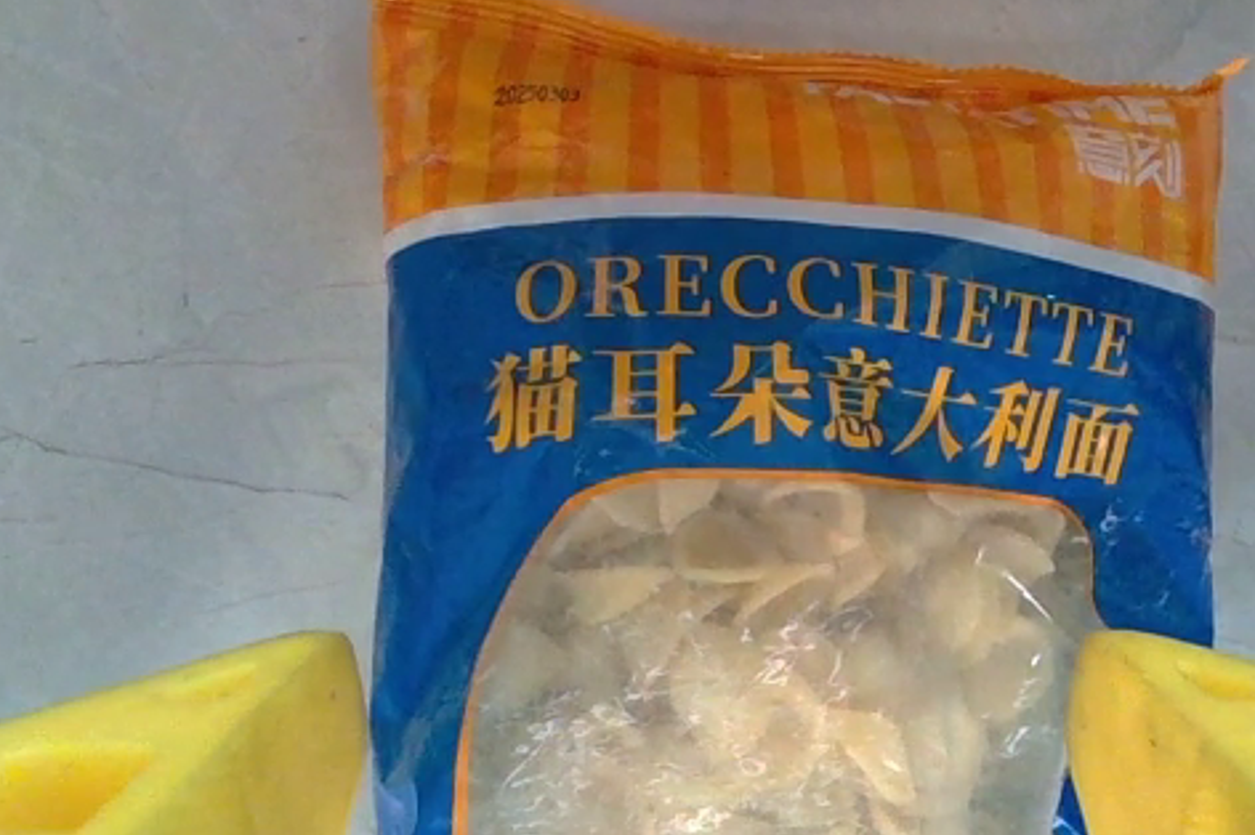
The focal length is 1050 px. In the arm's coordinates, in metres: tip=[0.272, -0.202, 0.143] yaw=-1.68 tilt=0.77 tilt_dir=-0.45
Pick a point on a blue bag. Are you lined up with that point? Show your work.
Blue bag: pixel (804, 402)
Spot straight below the gripper: (552, 641)
Offset right in the image: about 0.034 m
Offset up in the image: about 0.037 m
Image right, in the arm's axes = (cos(yaw), sin(yaw)) = (cos(-1.68), sin(-1.68)) = (-0.109, -0.994)
Image up, in the arm's axes = (-sin(yaw), cos(yaw)) = (0.994, -0.109)
Move = offset right * image right + offset up * image up = 0.034 * (-0.109, -0.994) + 0.037 * (0.994, -0.109) = (0.033, -0.038) m
Target = tip + move = (0.272, -0.202) + (0.033, -0.038) = (0.305, -0.240) m
Distance to move = sqrt(0.033^2 + (-0.038)^2) = 0.050 m
Lined up (within 0.02 m)? 0.050 >= 0.02, so no
